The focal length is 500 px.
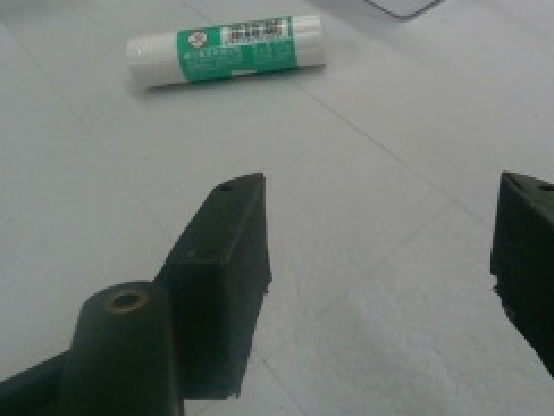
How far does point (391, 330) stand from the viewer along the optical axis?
0.16 meters

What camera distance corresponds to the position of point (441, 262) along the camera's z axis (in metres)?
0.17

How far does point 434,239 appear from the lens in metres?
0.18

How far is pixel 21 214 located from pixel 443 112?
0.19m

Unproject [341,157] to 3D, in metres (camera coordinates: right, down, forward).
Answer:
(0.028, -0.022, 0.211)

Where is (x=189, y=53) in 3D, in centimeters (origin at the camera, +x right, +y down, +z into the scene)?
(-4.1, -7.4, 24.0)

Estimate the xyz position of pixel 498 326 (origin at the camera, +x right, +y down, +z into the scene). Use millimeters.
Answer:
(73, 39, 156)

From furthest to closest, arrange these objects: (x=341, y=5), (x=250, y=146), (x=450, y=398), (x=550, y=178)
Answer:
(x=341, y=5) → (x=250, y=146) → (x=550, y=178) → (x=450, y=398)

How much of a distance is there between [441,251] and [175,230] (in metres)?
0.10

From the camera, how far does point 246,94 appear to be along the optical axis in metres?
0.25

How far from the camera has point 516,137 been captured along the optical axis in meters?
0.20

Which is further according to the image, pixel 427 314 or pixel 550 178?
pixel 550 178

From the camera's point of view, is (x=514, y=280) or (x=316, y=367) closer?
(x=514, y=280)

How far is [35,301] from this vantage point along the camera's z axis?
0.656 feet

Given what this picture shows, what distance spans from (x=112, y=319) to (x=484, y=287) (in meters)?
0.14

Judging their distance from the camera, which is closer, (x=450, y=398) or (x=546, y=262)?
(x=546, y=262)

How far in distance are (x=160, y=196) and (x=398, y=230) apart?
4.03 inches

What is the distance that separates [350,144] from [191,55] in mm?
90

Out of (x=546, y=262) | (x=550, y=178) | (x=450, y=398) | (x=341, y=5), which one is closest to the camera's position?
(x=546, y=262)

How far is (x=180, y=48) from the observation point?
0.24 metres

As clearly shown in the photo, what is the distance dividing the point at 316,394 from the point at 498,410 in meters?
0.06

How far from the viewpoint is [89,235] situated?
21.3 centimetres

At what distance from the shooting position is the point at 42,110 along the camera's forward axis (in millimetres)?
270
